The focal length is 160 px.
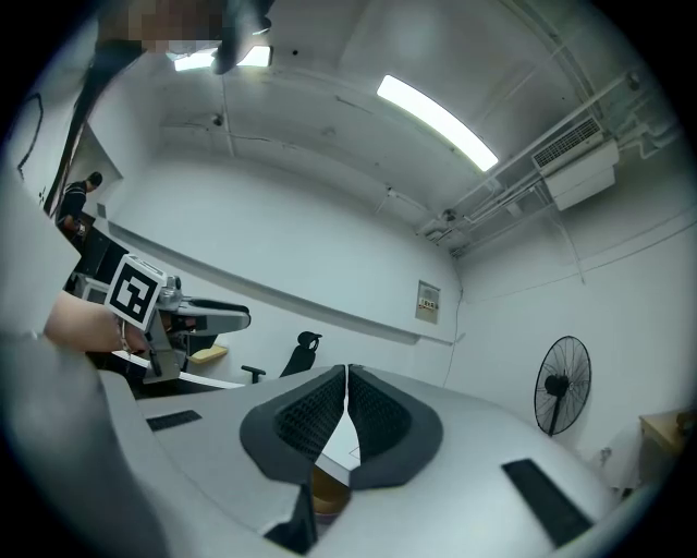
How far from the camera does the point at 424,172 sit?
1871mm

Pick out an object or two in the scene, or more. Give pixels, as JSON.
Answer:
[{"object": "container", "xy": [326, 492]}]

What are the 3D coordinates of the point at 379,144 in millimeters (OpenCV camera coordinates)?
(372, -1691, 1694)

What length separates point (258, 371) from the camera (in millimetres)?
1393

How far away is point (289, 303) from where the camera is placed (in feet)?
5.89

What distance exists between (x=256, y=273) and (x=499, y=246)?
3.43 meters

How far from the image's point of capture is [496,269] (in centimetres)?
204.2

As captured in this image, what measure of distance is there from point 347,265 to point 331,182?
125.6 cm

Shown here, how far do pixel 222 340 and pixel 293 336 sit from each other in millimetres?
792

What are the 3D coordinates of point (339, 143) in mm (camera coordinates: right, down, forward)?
(-137, -1779, 1778)

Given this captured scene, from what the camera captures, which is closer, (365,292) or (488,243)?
(365,292)

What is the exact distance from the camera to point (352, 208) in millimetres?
2253

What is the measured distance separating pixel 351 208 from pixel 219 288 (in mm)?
1979

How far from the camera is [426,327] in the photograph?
222.8 cm

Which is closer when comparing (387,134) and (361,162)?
(387,134)

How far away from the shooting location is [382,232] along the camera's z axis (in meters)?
2.34

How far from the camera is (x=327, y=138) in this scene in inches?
68.61

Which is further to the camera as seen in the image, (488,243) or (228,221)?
(488,243)
